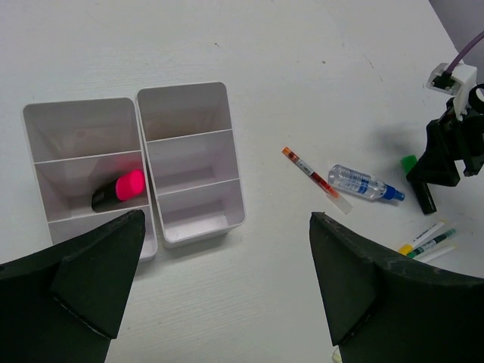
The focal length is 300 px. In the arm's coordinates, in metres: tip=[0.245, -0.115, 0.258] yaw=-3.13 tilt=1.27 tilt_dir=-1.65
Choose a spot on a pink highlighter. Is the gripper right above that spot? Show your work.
Pink highlighter: pixel (128, 185)
Where the gripper would land: (175, 267)
Error right in the image ~ -0.060 m
Error up in the image ~ 0.068 m
Image right, in the arm's axes = (cos(yaw), sin(yaw)) = (cos(-3.13), sin(-3.13)) = (-1.000, -0.012)
Image up, in the arm's axes = (-sin(yaw), cos(yaw)) = (0.012, -1.000)
Move = error right * image right + error up * image up = -0.060 * (-1.000, -0.012) + 0.068 * (0.012, -1.000) = (0.061, -0.067) m
Goal = tip + move = (0.245, -0.115) + (0.061, -0.067) = (0.306, -0.182) m
Distance to move = sqrt(0.061**2 + (-0.067)**2) = 0.091 m
Lined up (within 0.02 m)? 0.091 >= 0.02, so no
